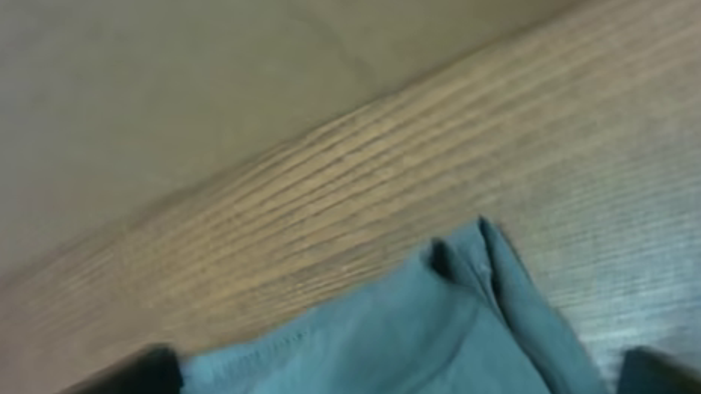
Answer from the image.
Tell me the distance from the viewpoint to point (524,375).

Around 16.2 cm.

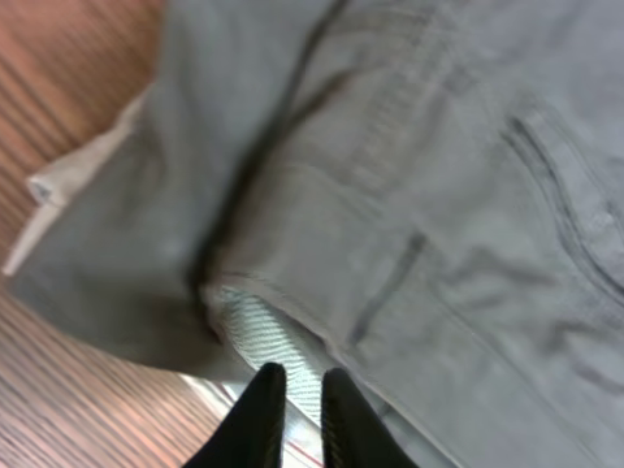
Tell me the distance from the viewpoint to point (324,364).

Around 13.5 cm.

